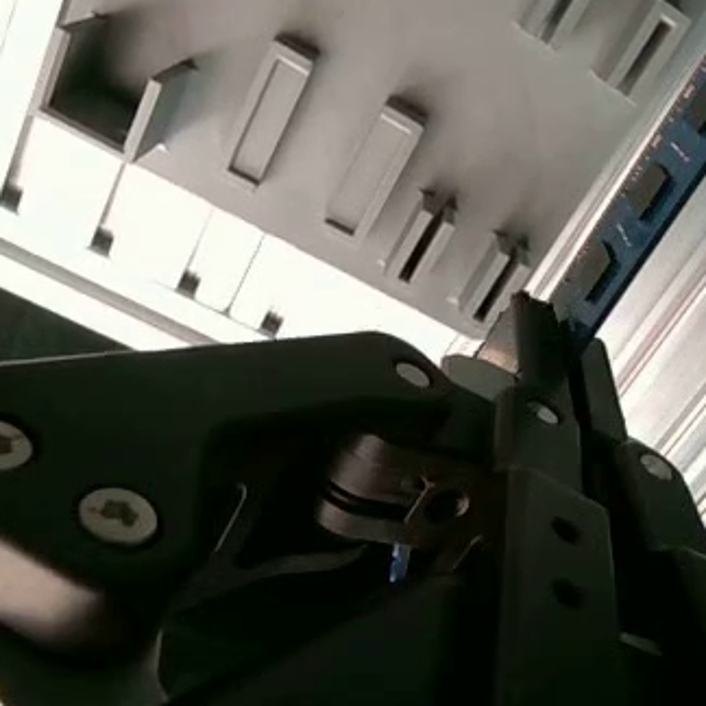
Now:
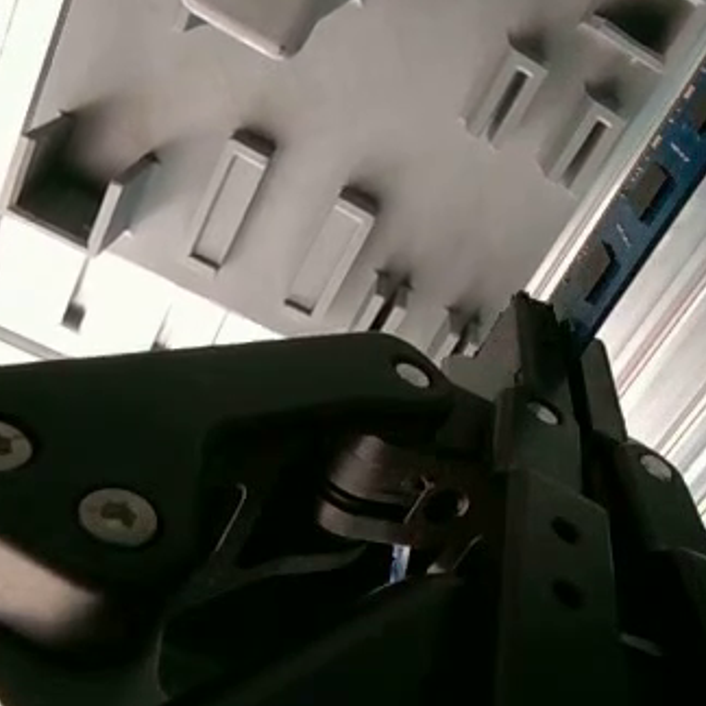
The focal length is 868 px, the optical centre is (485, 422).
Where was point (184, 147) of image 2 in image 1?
[223, 54]
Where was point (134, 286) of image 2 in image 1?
[166, 207]
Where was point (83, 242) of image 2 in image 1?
[119, 147]
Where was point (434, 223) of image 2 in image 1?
[483, 137]
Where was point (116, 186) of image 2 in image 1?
[153, 87]
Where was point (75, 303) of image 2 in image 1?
[103, 229]
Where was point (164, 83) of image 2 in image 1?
out of view
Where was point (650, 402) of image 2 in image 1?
[701, 335]
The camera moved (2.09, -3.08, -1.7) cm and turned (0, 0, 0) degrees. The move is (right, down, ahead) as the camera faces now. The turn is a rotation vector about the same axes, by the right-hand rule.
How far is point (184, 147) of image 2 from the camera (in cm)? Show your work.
In image 1: (223, 54)
Lens distortion: small
With the camera's turn undone = (223, 54) rotated by (0, 0, 0) degrees = (223, 54)
Disparity in y = 54 − 147 = -93 px
Pixels from centre = 54 − 422 = -368 px
Depth = (focal length × move down − pixels from centre × move ahead) / disparity = (868 × (-3.08) − (-368) × (-1.7)) / (-93) = (-2673.44 − 625.6) / (-93) = -3299.04 / (-93) = 35.5 cm
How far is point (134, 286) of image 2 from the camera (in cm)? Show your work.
In image 1: (166, 207)
Lens distortion: small
With the camera's turn undone = (166, 207) rotated by (0, 0, 0) degrees = (166, 207)
Disparity in y = 207 − 286 = -79 px
Pixels from centre = 207 − 422 = -215 px
Depth = (focal length × move down − pixels from centre × move ahead) / disparity = (868 × (-3.08) − (-215) × (-1.7)) / (-79) = (-2673.44 − 365.5) / (-79) = -3038.94 / (-79) = 38.5 cm
